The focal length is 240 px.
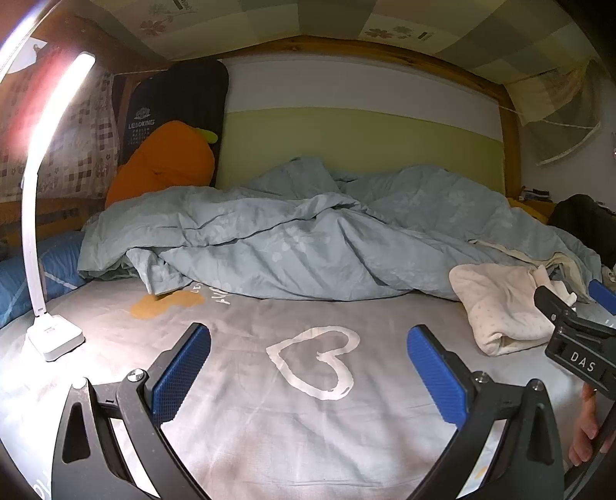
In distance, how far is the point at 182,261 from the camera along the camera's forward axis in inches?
17.97

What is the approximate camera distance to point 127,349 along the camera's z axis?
22.3cm

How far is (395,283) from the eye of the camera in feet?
1.339

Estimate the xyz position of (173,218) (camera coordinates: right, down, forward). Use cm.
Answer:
(-31.4, -9.1, 48.8)

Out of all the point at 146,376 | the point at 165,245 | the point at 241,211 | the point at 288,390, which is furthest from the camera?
the point at 241,211

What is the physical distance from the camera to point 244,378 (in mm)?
225

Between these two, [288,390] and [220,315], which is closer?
[288,390]

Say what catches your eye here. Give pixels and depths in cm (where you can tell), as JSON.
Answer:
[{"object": "orange carrot-shaped plush", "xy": [161, 166], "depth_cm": 68.8}, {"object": "lit white desk lamp", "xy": [50, 334]}, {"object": "small cream garment", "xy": [496, 307], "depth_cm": 23.8}, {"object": "rumpled pale-blue duvet", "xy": [308, 238], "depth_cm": 46.1}, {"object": "grey bedsheet", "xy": [238, 423], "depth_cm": 16.2}]

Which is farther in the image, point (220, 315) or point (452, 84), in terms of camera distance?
point (452, 84)

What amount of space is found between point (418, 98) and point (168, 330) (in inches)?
48.41

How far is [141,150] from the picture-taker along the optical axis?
675 millimetres

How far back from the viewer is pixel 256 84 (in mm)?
800

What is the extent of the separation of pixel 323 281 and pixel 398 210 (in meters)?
0.378

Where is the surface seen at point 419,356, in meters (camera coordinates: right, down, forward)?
(0.052, 0.046, 0.095)

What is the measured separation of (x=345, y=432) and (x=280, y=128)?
3.224ft

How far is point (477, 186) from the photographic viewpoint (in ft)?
2.069

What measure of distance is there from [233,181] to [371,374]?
88.5 cm

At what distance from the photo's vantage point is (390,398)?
19.4 cm
